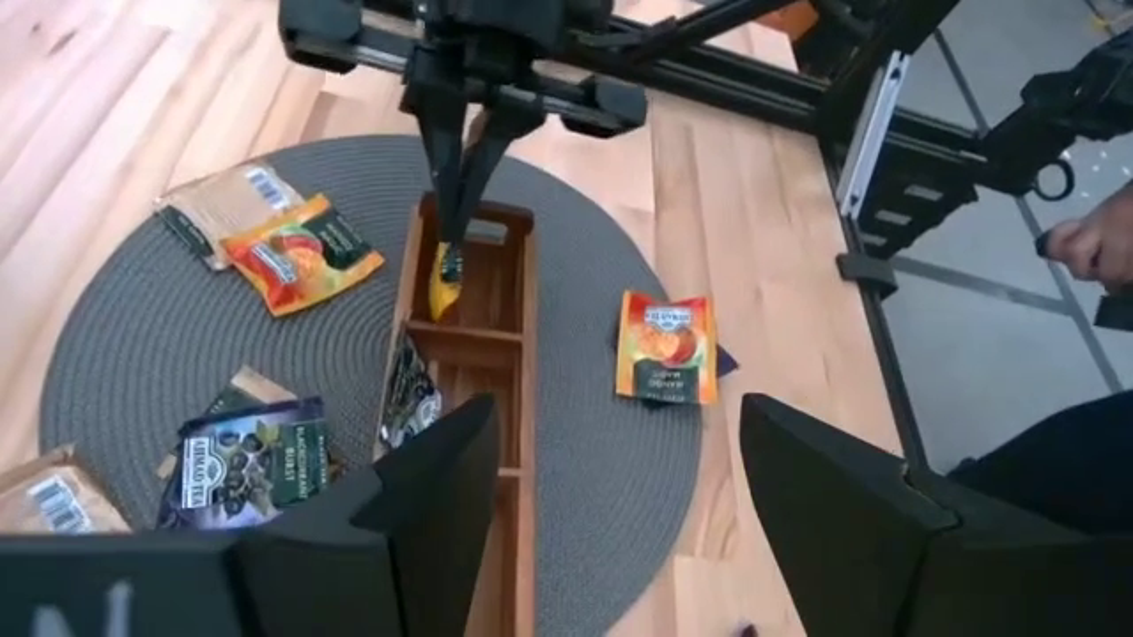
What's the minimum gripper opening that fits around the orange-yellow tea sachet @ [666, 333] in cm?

6.6 cm

